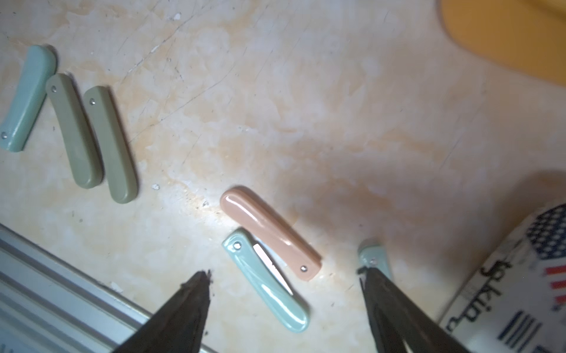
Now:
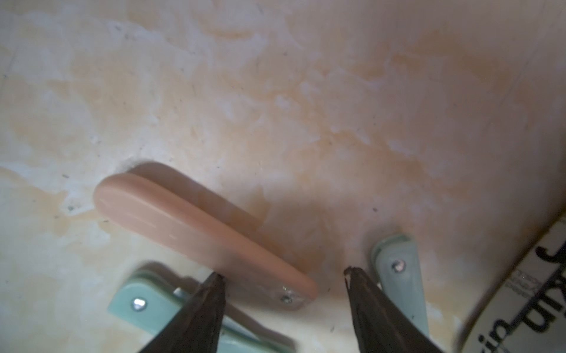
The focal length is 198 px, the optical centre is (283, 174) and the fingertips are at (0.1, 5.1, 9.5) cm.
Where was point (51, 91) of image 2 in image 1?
[208, 151]
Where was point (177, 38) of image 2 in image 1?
[263, 131]
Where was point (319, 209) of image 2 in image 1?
[326, 221]
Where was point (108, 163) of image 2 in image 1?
[225, 185]
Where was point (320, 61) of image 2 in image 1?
[329, 142]
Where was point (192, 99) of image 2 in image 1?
[266, 157]
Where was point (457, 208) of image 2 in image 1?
[417, 231]
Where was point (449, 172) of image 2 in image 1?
[409, 207]
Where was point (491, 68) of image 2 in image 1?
[430, 148]
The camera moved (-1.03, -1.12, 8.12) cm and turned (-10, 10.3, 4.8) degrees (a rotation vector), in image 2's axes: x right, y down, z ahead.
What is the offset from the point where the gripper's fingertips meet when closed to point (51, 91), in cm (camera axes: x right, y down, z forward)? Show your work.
Match in image 1: (208, 151)
Lens distortion: small
Without the rotation = (208, 151) rotated by (10, -10.3, -4.8) degrees = (157, 120)
Disparity in x = 157 - 51 = 106 px
Pixels from centre = 157 - 283 = -126 px
Depth = (focal length * move right - pixels from centre * move ahead) / disparity = (198 * (-1.03) - (-126) * 8.12) / 106 = (-203.94 - (-1023.12)) / 106 = 819.18 / 106 = 7.7 cm
Right of the camera ~ -9.1 cm
Down from the camera ~ -3.0 cm
Offset = (right, down, depth) - fingertips = (-9.1, -3.0, 7.7) - (0.1, 5.1, 9.5) = (-9.2, -8.1, -1.8) cm
Between the fingers? no
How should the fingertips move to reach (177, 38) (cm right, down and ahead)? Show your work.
Match in image 1: (263, 131)
Lens distortion: small
Without the rotation = (263, 131) rotated by (10, -10.3, -4.8) degrees = (218, 94)
Disparity in y = 94 - 38 = 56 px
Pixels from centre = 94 - 174 = -80 px
Depth = (focal length * move down - pixels from centre * move ahead) / disparity = (198 * (-1.12) - (-80) * 8.12) / 56 = (-221.76 - (-649.6)) / 56 = 427.84 / 56 = 7.6 cm
Right of the camera ~ -4.1 cm
Down from the camera ~ -4.9 cm
Offset = (right, down, depth) - fingertips = (-4.1, -4.9, 7.6) - (0.1, 5.1, 9.5) = (-4.2, -10.0, -1.9) cm
Between the fingers? no
